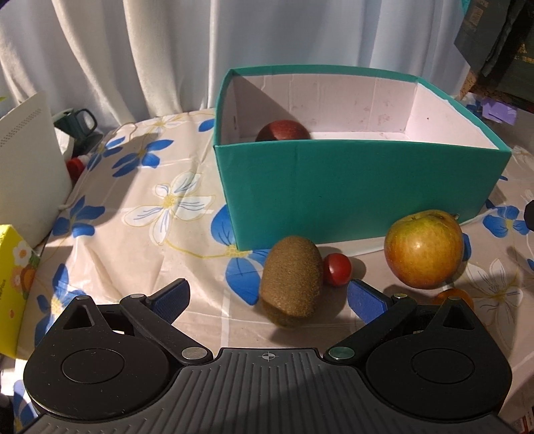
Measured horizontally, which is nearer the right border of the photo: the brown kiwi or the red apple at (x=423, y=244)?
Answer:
the red apple
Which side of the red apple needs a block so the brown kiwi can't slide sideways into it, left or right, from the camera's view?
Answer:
left
